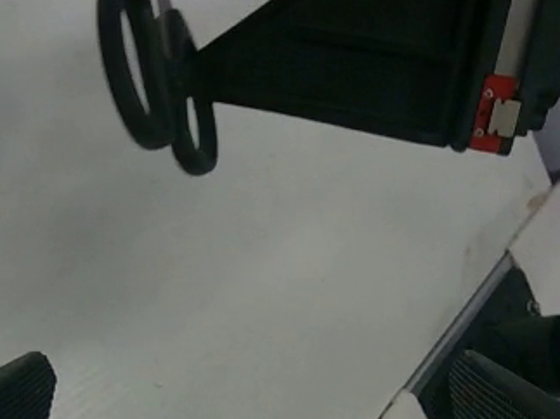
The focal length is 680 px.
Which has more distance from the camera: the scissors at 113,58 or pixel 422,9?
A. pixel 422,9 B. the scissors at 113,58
A.
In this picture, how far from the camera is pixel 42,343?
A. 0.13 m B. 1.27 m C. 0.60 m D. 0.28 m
D.
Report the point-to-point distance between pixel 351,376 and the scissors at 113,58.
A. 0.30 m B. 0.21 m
A.
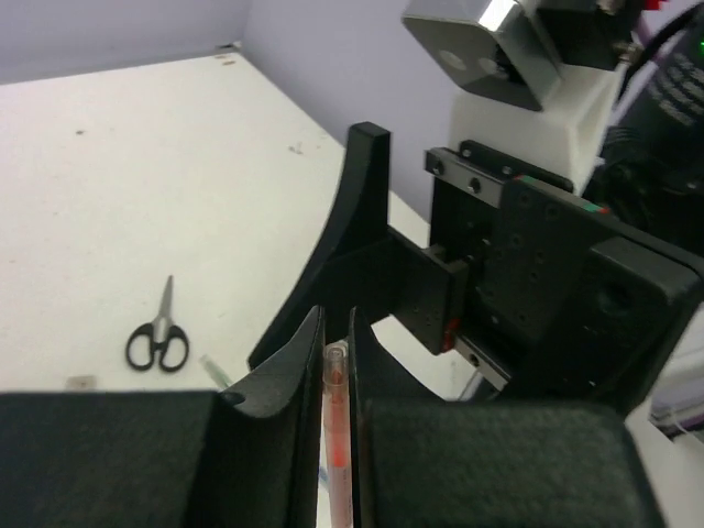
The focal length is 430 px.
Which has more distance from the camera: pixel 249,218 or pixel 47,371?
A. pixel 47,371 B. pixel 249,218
B.
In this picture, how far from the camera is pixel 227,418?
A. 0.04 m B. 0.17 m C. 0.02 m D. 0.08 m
A.
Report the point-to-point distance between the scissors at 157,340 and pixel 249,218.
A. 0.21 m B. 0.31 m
A.
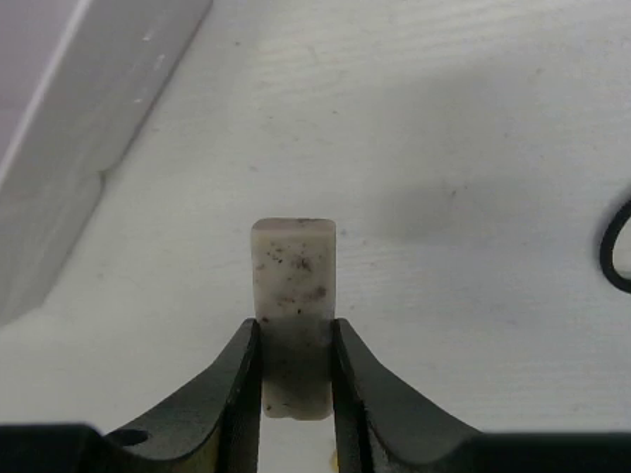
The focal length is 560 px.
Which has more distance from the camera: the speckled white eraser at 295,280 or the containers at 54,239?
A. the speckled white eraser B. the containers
B.
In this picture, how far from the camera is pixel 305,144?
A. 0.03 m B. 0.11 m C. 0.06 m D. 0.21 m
D.
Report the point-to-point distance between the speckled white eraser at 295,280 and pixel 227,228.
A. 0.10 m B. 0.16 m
A.
